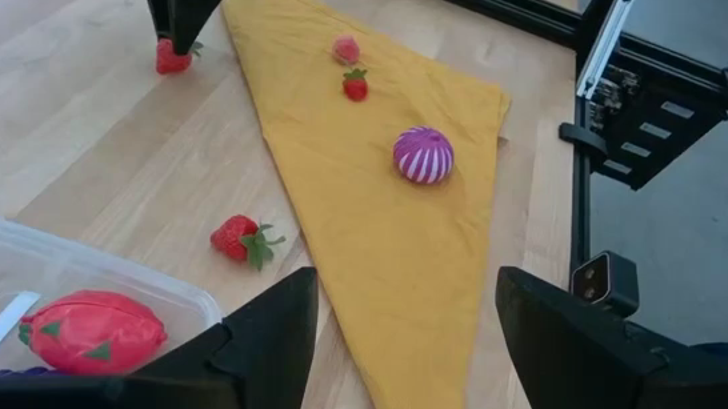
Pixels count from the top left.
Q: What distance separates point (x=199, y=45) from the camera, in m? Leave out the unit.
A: 0.461
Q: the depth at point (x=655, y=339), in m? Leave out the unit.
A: 0.067
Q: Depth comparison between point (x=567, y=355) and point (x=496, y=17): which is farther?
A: point (x=496, y=17)
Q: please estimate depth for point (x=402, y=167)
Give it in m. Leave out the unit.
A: 0.387
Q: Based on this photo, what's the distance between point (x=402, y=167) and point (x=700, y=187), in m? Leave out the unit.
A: 2.049
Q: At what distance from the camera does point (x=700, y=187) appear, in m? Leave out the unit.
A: 1.843
